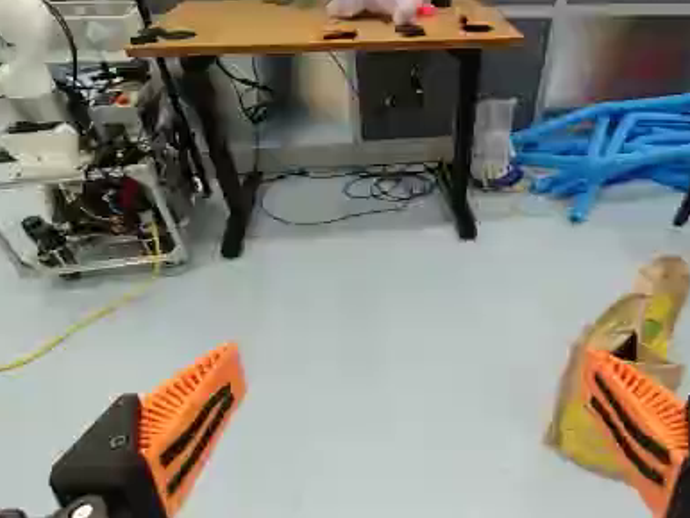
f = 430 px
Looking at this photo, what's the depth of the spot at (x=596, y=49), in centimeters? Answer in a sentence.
From where the picture was taken, the spot at (x=596, y=49) is about 175.1 centimeters away.
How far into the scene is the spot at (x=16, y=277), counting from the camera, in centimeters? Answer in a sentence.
In this image, the depth of the spot at (x=16, y=277) is roughly 163.5 centimeters.
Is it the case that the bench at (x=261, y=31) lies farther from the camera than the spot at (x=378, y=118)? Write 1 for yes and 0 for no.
0
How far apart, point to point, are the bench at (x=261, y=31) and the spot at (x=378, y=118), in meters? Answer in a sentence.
The Euclidean distance from the bench at (x=261, y=31) to the spot at (x=378, y=118) measures 0.767 meters.
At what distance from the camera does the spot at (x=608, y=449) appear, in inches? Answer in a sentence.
The spot at (x=608, y=449) has a depth from the camera of 33.3 inches.
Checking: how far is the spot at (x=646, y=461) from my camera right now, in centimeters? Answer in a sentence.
The camera sees the spot at (x=646, y=461) at a depth of 11.8 centimeters.
